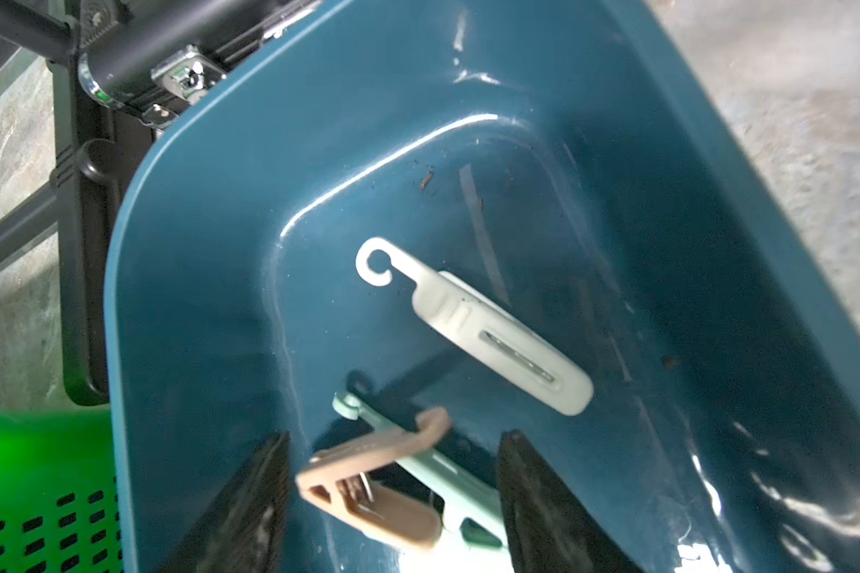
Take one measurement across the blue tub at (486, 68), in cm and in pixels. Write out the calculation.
Actual size ≈ 17.2 cm
Edges: (110, 251), (804, 251)
Size in the image = 804 − 110 = 694 px
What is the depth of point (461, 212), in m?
0.142
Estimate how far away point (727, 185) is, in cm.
6.5
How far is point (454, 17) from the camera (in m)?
0.104
